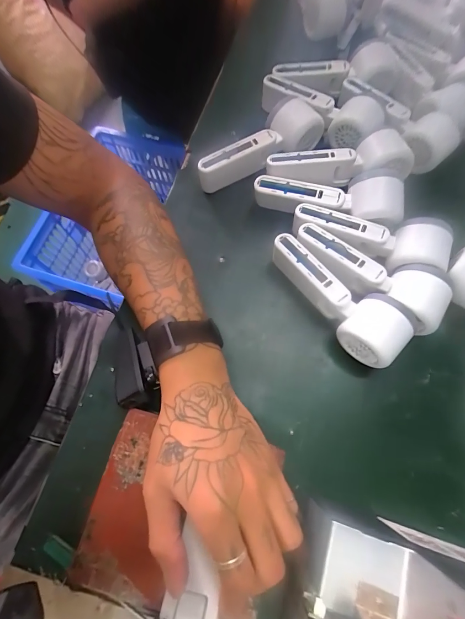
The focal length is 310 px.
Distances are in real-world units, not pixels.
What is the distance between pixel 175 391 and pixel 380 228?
263 millimetres

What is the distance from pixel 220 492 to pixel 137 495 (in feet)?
0.32

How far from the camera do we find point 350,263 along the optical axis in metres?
0.32

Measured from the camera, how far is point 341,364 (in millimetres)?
329

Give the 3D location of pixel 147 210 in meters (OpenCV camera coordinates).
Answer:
(-0.083, -0.097, 0.304)

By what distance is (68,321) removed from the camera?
46.5 centimetres

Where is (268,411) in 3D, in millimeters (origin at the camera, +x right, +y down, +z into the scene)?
(36, 105, 318)

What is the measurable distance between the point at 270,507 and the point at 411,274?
250mm

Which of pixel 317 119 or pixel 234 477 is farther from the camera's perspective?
pixel 317 119

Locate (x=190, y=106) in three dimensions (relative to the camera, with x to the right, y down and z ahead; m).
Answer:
(-0.091, -0.445, 0.682)

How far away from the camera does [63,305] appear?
482 mm

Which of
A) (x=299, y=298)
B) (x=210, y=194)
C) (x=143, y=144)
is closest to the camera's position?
(x=299, y=298)

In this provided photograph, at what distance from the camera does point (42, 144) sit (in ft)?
0.84

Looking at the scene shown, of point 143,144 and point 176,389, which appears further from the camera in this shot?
point 143,144

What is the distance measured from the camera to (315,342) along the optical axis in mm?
334

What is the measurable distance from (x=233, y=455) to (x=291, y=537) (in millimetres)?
67

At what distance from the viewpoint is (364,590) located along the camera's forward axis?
0.656 feet

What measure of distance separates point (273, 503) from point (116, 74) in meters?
0.91

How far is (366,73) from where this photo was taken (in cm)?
39.6

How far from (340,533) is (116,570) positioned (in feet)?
0.56

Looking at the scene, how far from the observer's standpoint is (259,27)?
40.5cm

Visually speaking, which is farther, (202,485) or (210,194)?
(210,194)

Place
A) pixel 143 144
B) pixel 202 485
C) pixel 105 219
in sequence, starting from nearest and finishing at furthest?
pixel 202 485 → pixel 105 219 → pixel 143 144
